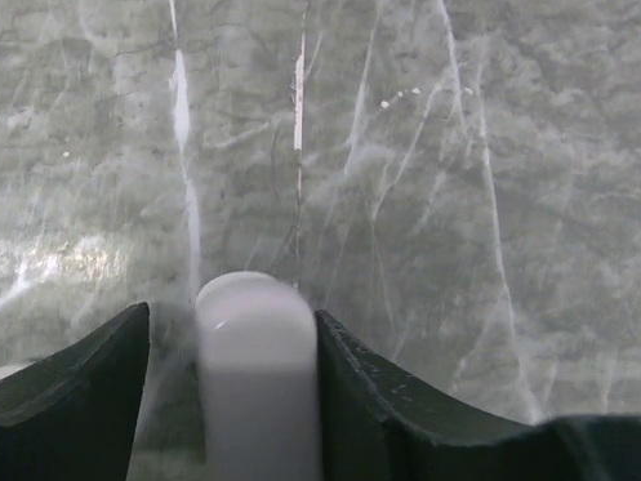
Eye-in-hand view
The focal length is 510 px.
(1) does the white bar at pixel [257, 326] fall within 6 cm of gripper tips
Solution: yes
